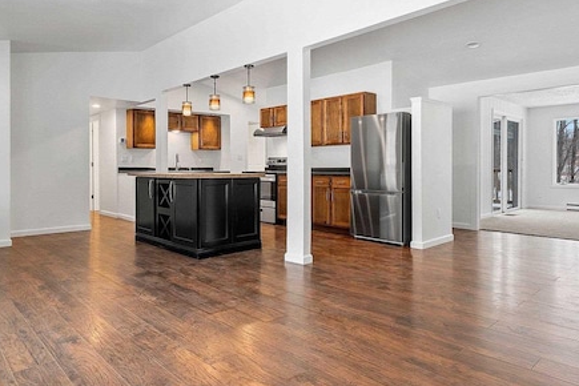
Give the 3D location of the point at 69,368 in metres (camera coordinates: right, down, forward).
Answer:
(-1.11, 0.88, 2.16)

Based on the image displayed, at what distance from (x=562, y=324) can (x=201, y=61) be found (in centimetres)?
463

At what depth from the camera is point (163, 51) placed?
6.45 m

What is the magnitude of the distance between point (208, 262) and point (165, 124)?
3.15m

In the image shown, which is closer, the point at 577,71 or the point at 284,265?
the point at 284,265

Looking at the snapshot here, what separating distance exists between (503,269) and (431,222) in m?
1.42

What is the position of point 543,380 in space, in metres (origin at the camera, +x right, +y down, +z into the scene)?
(1.18, 0.87, 2.27)

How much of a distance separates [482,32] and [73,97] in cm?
573

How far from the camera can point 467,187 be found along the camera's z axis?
7.84m

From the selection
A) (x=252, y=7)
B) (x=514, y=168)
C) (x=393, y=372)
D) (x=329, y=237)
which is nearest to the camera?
(x=393, y=372)

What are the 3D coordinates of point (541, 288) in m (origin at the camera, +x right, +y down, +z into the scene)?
(2.05, 0.78, 3.96)

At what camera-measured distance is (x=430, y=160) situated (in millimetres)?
5956

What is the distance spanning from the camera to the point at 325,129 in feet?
24.7

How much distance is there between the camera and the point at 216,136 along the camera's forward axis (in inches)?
372

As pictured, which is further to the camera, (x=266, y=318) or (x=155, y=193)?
(x=155, y=193)

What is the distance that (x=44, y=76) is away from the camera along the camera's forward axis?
20.5ft

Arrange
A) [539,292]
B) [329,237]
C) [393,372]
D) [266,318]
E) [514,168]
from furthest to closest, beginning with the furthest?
[514,168], [329,237], [539,292], [266,318], [393,372]

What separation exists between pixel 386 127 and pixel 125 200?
500cm

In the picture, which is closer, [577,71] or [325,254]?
[325,254]

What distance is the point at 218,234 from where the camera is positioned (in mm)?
4947

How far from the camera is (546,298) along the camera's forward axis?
3642 mm

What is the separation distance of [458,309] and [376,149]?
3.01 m

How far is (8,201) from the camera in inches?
209
